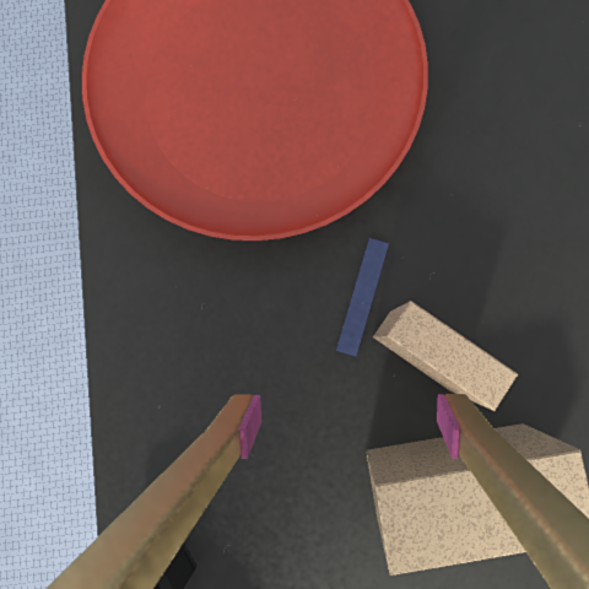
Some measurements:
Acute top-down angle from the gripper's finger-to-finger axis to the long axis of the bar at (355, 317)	73°
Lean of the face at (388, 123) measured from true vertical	62°
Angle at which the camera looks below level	81°
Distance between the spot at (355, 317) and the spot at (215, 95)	187 mm
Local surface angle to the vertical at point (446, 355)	90°
